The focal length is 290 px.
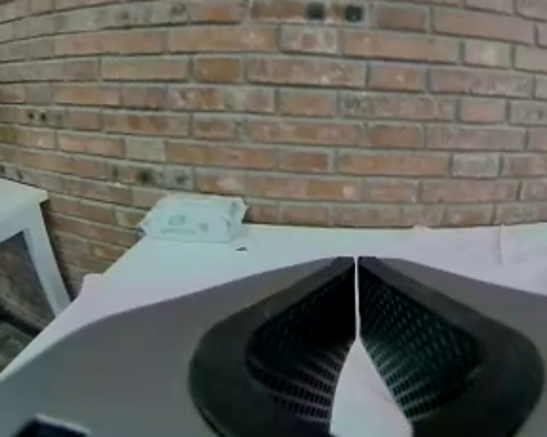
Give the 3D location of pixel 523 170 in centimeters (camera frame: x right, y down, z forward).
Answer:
(54.2, -7.0, 47.8)

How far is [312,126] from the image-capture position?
0.538 meters

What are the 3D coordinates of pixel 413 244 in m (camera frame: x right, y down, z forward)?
(0.257, 0.060, 0.514)

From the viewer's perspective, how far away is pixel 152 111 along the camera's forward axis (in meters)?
0.601

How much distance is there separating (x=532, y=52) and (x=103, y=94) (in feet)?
3.171

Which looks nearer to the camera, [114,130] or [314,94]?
[314,94]

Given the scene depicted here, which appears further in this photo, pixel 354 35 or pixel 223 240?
pixel 223 240

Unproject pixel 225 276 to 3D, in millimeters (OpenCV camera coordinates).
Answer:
(-76, 91, 481)

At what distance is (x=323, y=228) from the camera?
2.009 feet

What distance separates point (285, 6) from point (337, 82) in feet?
0.591

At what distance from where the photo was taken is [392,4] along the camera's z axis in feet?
1.288

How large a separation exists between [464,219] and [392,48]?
41.2 centimetres

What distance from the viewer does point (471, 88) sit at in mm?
428

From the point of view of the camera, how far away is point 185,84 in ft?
1.826

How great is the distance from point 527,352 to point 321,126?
1.752 ft

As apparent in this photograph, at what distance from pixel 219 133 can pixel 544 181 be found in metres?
0.745

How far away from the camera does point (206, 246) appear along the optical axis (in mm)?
562

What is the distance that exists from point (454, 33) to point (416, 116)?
0.615 ft

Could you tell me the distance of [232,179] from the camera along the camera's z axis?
62.8cm

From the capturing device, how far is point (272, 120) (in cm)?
55.0
